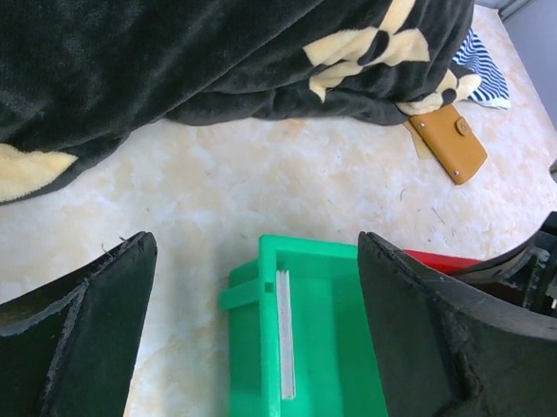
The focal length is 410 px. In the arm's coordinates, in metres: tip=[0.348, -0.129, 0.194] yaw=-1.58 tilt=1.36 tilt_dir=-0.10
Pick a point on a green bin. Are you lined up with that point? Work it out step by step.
Green bin: at (303, 360)
Going straight down, the gripper lands at: (154, 318)
Error right in the image ≈ 0.124 m
Error up in the image ≈ -0.024 m
Image right, in the arm's axes = (cos(yaw), sin(yaw)) = (cos(-1.58), sin(-1.58)) = (-0.009, -1.000)
Image up, in the arm's axes = (-sin(yaw), cos(yaw)) = (1.000, -0.009)
Move = error right × image right + error up × image up = 0.124 × (-0.009, -1.000) + (-0.024) × (1.000, -0.009) = (-0.025, -0.124) m
Target = tip + move = (0.348, -0.129) + (-0.025, -0.124) = (0.323, -0.253) m
Length of the move = √((-0.025)² + (-0.124)²) = 0.126 m
Lined up (within 0.02 m)? 0.126 ≥ 0.02, so no
